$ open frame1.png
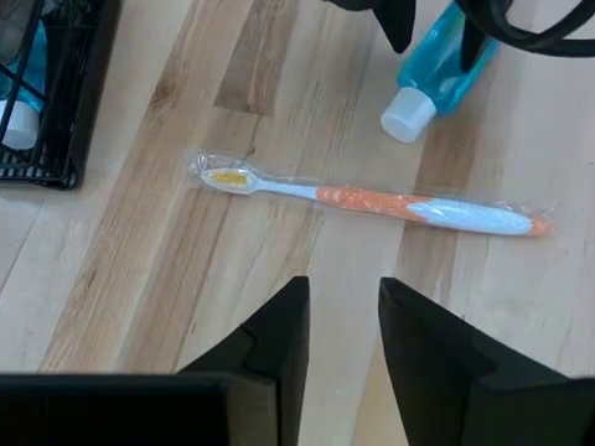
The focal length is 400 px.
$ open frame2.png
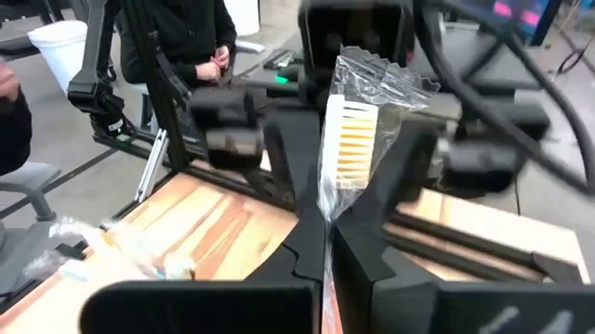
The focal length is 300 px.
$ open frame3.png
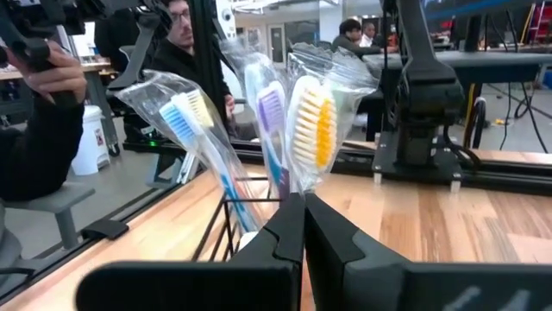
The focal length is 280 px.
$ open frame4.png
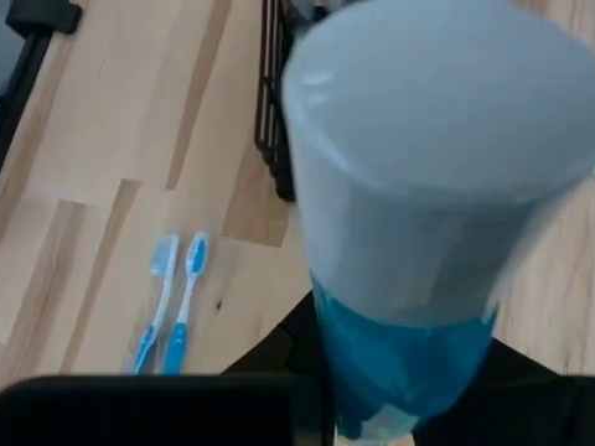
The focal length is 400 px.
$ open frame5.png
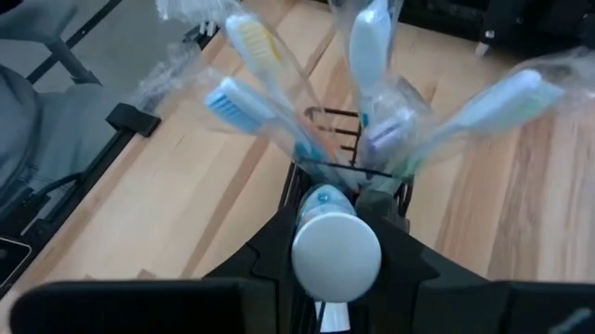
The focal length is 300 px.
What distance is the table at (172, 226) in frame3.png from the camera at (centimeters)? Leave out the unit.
36.7
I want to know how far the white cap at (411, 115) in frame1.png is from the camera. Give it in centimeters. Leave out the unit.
20.8
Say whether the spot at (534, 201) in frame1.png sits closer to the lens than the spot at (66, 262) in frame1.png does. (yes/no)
yes
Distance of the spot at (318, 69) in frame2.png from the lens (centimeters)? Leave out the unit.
15.3
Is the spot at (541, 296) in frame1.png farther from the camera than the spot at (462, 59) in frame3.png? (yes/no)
no
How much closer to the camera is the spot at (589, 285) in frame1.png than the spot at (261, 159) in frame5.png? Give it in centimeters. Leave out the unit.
11.1
